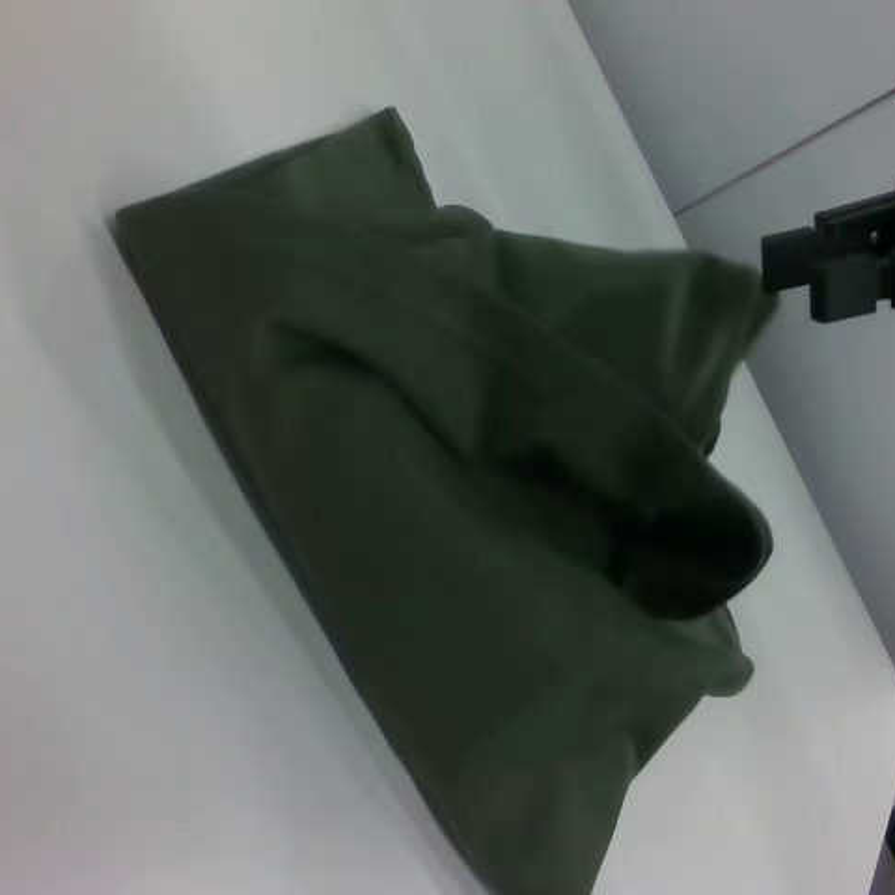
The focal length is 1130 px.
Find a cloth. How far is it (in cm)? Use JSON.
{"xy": [521, 495], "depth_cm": 40.8}
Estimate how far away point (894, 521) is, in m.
0.805
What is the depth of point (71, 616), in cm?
26.1
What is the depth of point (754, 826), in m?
0.499
